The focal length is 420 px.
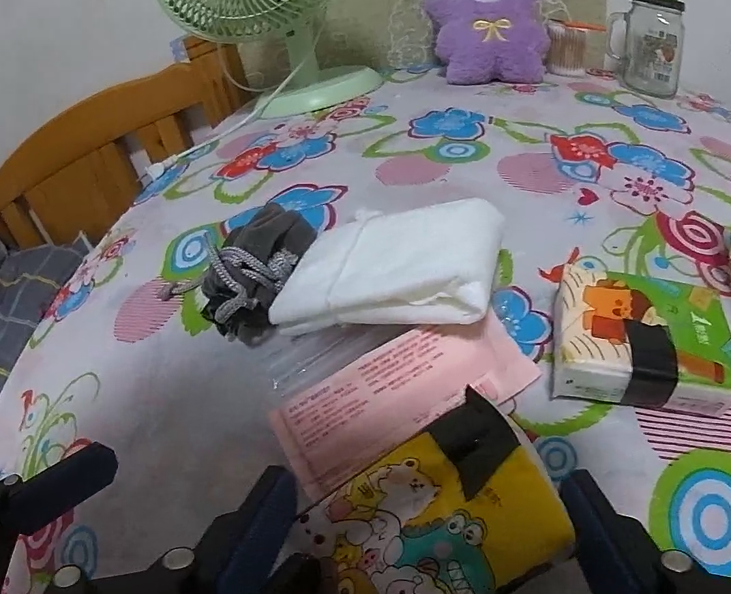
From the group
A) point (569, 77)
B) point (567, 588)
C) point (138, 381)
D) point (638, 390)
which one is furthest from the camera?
point (569, 77)

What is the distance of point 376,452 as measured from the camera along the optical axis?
12.8cm

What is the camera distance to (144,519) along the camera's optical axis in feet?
0.451

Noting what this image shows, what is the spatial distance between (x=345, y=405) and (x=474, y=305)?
5.4 centimetres

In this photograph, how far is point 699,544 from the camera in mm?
84

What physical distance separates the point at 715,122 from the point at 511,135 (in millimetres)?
291

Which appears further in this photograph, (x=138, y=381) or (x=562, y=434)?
(x=138, y=381)

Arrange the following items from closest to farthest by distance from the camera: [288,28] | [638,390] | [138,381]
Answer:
1. [638,390]
2. [138,381]
3. [288,28]

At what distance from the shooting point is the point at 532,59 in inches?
16.60

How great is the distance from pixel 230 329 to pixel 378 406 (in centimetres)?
9.0

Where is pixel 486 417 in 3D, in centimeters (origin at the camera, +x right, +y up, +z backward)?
(3.2, -3.2, -10.5)

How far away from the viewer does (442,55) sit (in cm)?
46.0

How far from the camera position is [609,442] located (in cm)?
12.1

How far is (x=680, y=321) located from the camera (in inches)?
4.77

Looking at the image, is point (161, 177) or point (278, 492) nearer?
point (278, 492)

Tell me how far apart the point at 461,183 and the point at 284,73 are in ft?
1.649

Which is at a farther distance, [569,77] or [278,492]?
[569,77]

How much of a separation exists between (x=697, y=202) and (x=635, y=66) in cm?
30.9

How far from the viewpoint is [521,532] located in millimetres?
81

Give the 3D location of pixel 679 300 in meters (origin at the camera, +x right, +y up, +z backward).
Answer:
(0.119, 0.003, -0.128)

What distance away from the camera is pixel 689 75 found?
456mm

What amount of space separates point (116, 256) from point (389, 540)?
1.064 feet

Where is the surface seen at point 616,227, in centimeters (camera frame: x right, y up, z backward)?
(13.9, 4.5, -20.7)
